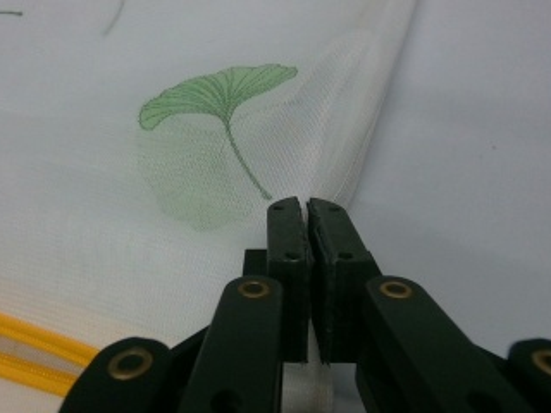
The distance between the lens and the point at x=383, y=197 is 13 cm.
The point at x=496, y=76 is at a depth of 15 cm.
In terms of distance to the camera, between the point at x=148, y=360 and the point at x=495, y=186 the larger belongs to the point at x=495, y=186.
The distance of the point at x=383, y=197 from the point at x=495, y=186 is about 4 cm.
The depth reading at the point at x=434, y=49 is 16 cm.
